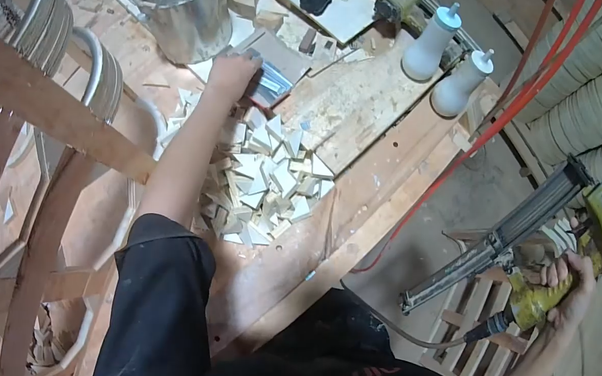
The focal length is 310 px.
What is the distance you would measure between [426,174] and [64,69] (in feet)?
2.990

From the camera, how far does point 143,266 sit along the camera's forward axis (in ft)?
0.732

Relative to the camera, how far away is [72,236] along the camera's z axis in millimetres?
531

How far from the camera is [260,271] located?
1.637 ft

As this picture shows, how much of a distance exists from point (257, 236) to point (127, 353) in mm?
369

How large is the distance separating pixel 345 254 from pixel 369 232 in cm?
6.2

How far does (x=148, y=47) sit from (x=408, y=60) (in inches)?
22.07

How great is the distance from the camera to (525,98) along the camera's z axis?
0.411 m

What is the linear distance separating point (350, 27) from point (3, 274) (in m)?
0.731

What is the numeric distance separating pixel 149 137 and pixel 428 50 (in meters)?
0.535

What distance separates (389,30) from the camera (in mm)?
658

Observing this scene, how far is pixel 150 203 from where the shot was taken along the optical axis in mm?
277

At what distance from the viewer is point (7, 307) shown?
23.5cm

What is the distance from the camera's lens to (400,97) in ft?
1.825

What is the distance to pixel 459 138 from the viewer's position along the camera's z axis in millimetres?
617

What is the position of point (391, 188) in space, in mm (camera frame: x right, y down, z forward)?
(163, 0, 549)

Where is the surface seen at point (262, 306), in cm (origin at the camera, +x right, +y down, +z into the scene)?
(-5.9, 19.2, 48.1)

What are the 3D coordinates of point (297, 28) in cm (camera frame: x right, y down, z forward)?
(0.3, -35.1, 62.7)
